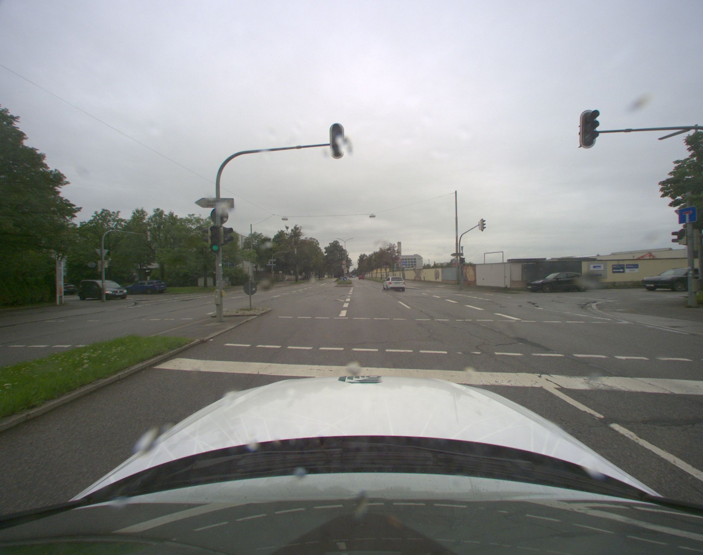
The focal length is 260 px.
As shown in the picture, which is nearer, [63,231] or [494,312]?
[494,312]

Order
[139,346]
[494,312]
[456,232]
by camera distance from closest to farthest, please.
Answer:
[139,346]
[494,312]
[456,232]

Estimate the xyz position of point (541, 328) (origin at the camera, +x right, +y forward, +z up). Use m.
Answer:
(5.23, 7.42, -1.47)

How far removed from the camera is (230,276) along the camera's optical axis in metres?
47.4

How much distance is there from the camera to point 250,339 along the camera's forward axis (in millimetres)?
6372

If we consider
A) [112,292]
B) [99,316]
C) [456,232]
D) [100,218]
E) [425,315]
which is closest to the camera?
[425,315]

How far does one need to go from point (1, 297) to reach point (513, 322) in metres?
24.5

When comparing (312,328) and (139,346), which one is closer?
(139,346)

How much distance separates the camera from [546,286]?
2149 cm

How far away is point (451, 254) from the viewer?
86.7 feet

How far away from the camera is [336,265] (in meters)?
69.6

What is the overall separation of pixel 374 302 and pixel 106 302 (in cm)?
2104

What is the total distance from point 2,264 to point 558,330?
107ft

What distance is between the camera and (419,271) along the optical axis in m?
50.2

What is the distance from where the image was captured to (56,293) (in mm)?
17187

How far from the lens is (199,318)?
10.2m

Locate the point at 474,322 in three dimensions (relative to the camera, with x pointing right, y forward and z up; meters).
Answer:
(3.80, 8.46, -1.48)

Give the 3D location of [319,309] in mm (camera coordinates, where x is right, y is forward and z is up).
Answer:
(-1663, 11808, -1505)

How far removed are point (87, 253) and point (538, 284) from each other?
169 feet

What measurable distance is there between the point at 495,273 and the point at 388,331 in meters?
22.1

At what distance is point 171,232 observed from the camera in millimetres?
35804

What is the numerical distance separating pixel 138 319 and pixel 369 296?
12.9m

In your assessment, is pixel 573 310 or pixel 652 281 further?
pixel 652 281
